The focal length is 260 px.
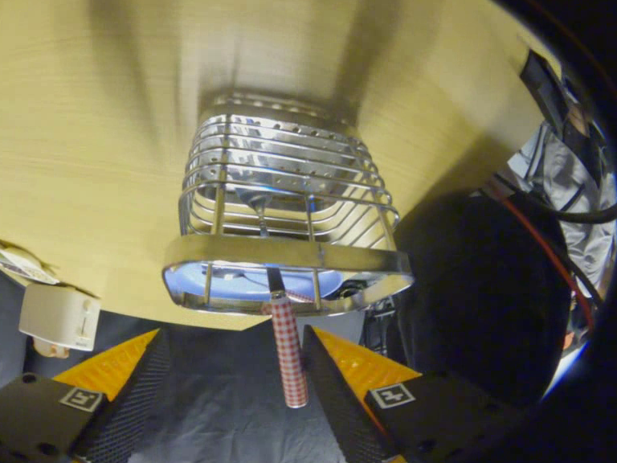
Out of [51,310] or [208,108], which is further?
[51,310]

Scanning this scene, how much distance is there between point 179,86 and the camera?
0.376ft

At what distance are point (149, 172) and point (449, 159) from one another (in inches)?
9.30

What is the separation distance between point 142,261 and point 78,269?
0.162 metres

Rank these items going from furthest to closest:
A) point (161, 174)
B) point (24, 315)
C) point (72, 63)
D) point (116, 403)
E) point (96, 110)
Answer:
point (24, 315) > point (161, 174) > point (96, 110) > point (72, 63) > point (116, 403)

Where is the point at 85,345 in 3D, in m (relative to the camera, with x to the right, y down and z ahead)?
(-0.476, 0.305, 0.378)

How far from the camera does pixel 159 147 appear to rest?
147 mm

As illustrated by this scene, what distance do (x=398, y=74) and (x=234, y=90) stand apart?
10.0cm

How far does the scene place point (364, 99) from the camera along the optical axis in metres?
0.142

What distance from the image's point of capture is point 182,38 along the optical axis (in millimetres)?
89

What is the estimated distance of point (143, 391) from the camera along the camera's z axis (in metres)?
0.070

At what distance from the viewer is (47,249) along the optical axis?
0.806 ft

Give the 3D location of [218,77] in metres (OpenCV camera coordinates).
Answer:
(-0.043, -0.099, 0.117)

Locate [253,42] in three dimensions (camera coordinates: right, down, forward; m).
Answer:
(-0.020, -0.113, 0.101)

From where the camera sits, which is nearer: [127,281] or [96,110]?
[96,110]

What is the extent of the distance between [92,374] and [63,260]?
374 millimetres

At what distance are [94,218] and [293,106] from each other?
0.228 m

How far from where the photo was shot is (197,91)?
0.121m

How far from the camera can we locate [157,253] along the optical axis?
0.915 ft

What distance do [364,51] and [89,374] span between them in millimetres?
220

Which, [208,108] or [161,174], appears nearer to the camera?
[208,108]

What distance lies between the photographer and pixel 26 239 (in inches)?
8.40

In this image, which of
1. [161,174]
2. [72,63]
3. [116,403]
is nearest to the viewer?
[116,403]
